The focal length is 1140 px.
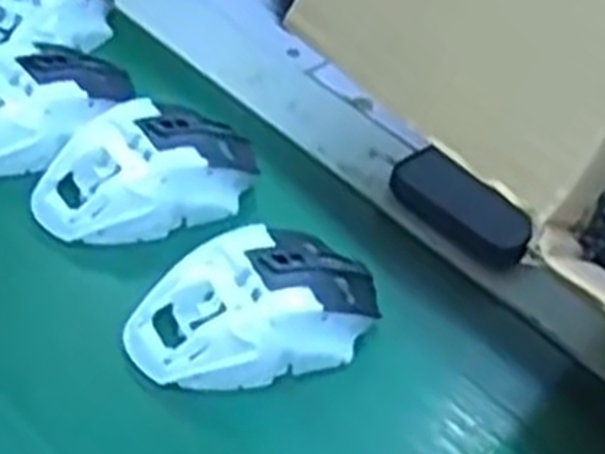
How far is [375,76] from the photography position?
0.485 metres

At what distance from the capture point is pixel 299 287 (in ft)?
1.619

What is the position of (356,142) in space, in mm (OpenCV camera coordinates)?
(28, -45, 623)

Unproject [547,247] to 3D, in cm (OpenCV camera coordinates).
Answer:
(8.6, 0.8, 41.5)

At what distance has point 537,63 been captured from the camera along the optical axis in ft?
1.397

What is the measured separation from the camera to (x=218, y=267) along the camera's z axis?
1.619 feet

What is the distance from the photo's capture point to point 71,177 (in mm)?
545

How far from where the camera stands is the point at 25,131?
555mm

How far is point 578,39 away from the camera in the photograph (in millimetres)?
419

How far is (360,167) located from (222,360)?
0.168m

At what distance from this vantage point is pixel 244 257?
1.632 ft

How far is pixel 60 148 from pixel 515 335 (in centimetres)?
24.2

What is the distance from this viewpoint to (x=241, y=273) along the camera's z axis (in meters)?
0.493

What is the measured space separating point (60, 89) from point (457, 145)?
0.735 ft

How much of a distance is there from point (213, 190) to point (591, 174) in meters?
0.201

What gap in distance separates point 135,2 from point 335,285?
265 mm

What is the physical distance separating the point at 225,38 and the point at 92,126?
0.489 ft

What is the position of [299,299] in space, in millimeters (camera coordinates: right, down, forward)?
(-2, 31, 493)
